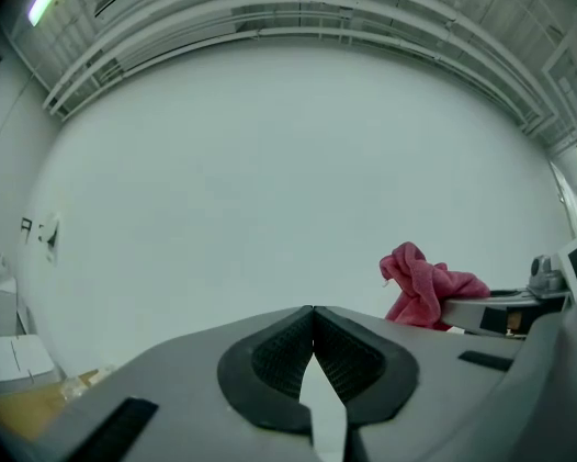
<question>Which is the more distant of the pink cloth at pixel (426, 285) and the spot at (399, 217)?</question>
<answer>spot at (399, 217)</answer>
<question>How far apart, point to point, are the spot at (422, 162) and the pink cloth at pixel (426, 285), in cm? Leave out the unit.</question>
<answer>56.0</answer>
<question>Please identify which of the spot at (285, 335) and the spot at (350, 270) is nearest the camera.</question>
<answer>spot at (285, 335)</answer>
